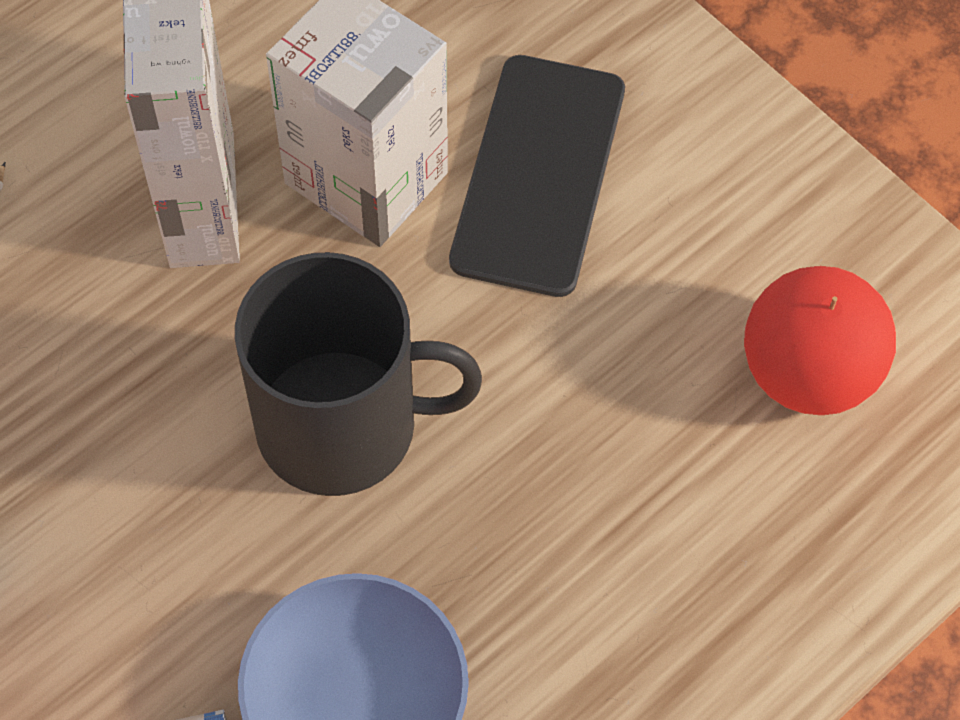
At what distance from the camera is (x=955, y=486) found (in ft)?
3.52

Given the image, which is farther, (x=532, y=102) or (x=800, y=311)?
(x=532, y=102)

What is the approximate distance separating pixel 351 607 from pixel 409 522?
61 mm

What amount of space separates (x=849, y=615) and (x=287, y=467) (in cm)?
30.8

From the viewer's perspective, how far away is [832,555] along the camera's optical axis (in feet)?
3.46

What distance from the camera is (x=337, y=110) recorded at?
3.389ft

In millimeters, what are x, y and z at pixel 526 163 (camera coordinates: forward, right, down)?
(1152, 27, -115)

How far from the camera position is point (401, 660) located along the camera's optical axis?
3.346ft

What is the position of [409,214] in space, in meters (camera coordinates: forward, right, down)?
(1.144, -0.041, -0.085)

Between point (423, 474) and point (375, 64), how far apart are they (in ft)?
0.73

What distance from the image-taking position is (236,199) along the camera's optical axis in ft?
3.76

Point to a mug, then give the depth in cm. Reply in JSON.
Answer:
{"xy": [331, 356], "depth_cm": 109.9}

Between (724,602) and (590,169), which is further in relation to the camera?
(590,169)

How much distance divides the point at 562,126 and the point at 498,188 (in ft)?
0.19

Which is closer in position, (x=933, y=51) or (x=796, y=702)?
(x=796, y=702)

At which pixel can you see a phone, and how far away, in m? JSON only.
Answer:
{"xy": [538, 176], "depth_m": 1.148}

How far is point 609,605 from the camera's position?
3.408 feet

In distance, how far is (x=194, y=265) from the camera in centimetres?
112.6

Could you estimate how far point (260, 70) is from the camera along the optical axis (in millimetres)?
1189
